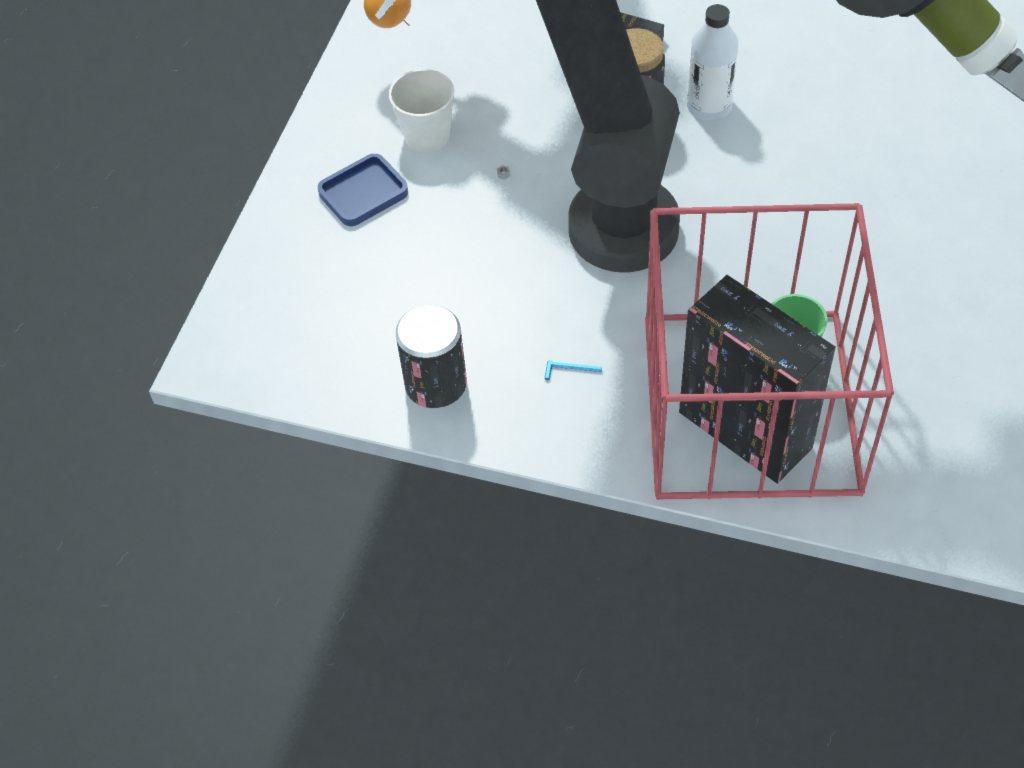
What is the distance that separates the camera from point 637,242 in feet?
6.070

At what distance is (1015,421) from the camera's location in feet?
5.647

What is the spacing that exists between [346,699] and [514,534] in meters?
0.384

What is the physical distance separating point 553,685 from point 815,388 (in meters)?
0.910

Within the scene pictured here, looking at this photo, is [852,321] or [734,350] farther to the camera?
[852,321]

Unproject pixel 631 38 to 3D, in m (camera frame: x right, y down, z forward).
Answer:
(0.152, -0.440, 1.923)

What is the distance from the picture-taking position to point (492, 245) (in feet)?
6.244

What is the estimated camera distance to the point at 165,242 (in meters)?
2.874

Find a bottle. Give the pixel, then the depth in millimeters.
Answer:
(712, 66), 1930 millimeters

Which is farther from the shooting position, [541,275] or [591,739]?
[591,739]

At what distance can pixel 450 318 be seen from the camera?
1.701m

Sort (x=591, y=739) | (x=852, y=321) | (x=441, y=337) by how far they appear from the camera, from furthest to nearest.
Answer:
(x=591, y=739), (x=852, y=321), (x=441, y=337)

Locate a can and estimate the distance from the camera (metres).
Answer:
(431, 356), 1.677 metres

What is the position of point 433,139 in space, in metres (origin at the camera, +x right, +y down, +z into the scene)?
(-0.103, -0.320, 1.976)

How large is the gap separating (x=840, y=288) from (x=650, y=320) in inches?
9.07

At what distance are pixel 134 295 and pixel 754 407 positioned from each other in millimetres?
1538

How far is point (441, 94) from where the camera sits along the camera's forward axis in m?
1.988

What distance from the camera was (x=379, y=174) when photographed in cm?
197.6

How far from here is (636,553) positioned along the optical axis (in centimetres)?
245.1
